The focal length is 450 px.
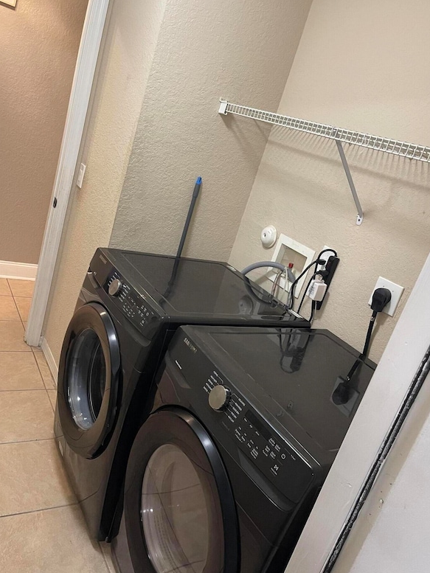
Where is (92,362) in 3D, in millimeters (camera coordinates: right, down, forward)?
(-449, 279, 1663)

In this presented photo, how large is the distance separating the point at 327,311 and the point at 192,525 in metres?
0.85

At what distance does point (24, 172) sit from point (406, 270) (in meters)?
2.64

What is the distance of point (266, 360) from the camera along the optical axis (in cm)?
122

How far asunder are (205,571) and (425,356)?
2.52 ft

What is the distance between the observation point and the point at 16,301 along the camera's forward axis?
2.98 m

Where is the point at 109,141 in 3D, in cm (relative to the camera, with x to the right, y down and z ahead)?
(-45, -61, 193)

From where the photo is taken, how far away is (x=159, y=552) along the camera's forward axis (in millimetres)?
1186

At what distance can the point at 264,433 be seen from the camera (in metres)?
0.90

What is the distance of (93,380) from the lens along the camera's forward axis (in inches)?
64.8

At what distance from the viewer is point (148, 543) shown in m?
1.20

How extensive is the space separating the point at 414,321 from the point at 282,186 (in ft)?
4.73

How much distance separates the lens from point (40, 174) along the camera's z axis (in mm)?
3130

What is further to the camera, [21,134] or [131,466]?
[21,134]

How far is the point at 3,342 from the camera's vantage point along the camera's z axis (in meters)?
2.48

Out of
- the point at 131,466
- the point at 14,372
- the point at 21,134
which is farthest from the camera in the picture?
the point at 21,134

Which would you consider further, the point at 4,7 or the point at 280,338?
the point at 4,7

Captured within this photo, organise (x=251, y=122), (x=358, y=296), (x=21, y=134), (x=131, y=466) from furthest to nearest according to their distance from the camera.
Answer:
1. (x=21, y=134)
2. (x=251, y=122)
3. (x=358, y=296)
4. (x=131, y=466)

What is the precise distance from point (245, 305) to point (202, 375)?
0.55m

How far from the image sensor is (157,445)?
1152mm

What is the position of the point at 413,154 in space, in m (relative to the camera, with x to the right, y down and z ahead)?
(0.51, -0.34, 1.17)

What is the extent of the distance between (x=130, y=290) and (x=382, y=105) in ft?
3.25

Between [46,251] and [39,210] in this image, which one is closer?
[46,251]
